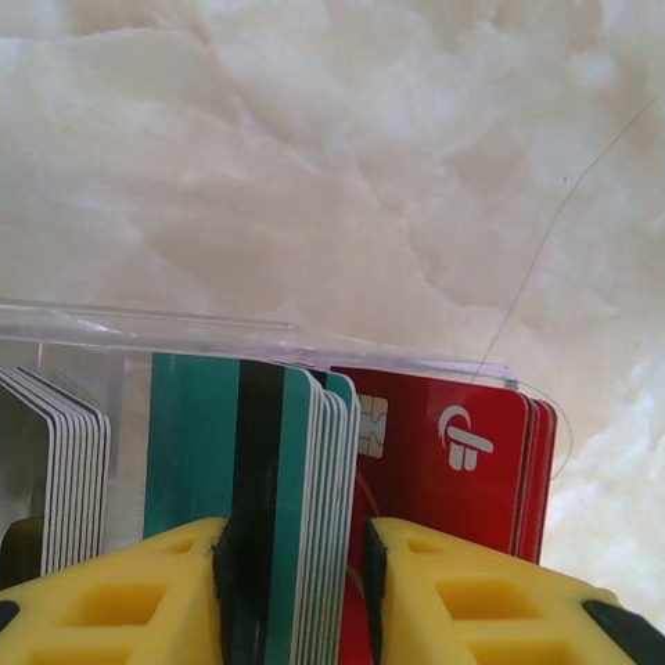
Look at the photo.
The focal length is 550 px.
| sideways move to the grey cards at pixel (50, 444) | Left by 38 millimetres. |
| hand lateral shift for the red cards at pixel (452, 444) | Right by 26 millimetres. |
| end effector line-up move for the teal credit cards at pixel (196, 444) | Left by 20 millimetres / up by 9 millimetres. |
